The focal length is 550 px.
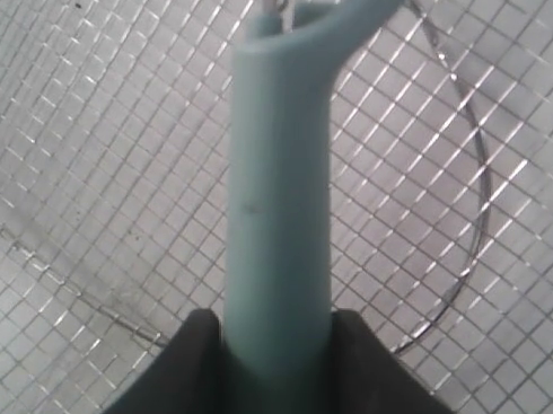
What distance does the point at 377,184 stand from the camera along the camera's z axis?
0.14 metres

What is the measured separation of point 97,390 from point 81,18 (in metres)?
0.11

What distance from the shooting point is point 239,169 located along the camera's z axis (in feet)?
0.34

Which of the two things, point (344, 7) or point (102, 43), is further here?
point (102, 43)

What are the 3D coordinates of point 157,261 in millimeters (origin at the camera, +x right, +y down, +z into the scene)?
(-33, 15, 155)

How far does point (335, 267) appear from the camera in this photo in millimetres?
142

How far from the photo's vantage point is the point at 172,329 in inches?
6.16

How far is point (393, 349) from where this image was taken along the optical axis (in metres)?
0.14

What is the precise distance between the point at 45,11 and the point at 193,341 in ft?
0.35

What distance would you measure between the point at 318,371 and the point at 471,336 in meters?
0.05

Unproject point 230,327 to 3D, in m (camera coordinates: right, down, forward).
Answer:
(-0.008, 0.022, 0.103)

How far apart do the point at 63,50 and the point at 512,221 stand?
12.6 cm

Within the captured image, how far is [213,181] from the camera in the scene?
0.487 ft

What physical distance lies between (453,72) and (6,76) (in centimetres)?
12.3

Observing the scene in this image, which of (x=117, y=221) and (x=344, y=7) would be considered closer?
(x=344, y=7)

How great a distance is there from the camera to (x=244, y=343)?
0.332 feet

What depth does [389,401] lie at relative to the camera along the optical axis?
0.08 m

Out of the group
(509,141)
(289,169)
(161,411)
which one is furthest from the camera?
(509,141)

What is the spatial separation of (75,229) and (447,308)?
10.4 centimetres

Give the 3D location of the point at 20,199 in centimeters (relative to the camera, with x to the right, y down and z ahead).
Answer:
(-7.5, -0.2, 16.4)

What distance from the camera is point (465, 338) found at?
136mm

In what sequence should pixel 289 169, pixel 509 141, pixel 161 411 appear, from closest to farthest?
pixel 161 411
pixel 289 169
pixel 509 141

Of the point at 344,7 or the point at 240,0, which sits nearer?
the point at 344,7
